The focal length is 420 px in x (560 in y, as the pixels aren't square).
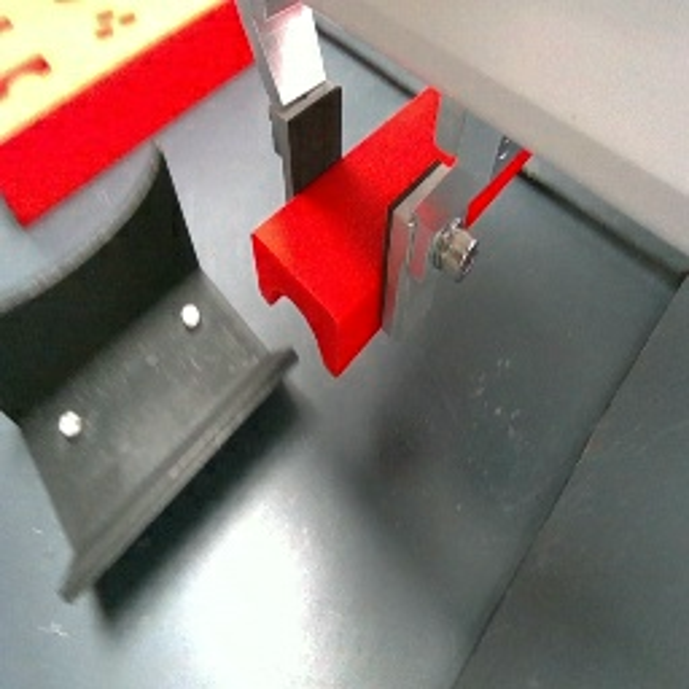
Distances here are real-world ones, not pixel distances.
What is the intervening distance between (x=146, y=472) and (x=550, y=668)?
0.617ft

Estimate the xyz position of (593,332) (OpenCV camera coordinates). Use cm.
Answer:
(15.2, -0.5, 24.7)

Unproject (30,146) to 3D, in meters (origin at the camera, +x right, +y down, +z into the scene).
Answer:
(-0.207, -0.101, 0.282)

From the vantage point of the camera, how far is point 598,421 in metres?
0.223

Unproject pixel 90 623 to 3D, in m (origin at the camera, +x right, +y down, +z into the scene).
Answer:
(-0.112, 0.095, 0.188)

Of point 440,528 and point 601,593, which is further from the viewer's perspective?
point 440,528

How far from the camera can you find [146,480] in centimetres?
20.4

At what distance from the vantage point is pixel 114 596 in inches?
7.61

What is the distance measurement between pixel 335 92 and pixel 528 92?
88 mm

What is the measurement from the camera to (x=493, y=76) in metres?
0.067

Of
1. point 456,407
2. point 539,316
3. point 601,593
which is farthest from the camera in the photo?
point 539,316

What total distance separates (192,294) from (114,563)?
4.73 inches

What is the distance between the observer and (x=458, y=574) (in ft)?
0.632

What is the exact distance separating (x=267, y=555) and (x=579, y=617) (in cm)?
13.1

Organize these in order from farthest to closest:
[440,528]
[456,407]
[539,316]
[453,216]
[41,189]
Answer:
[41,189], [539,316], [456,407], [440,528], [453,216]

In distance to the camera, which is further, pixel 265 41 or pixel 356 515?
pixel 356 515

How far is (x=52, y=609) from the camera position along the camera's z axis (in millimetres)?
192

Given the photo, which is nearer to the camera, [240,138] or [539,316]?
[539,316]

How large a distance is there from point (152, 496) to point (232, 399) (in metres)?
0.053

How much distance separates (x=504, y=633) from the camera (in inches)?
6.60

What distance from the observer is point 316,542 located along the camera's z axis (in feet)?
0.660

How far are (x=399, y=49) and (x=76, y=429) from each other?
21.6 cm

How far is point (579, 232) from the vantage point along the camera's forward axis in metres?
0.281
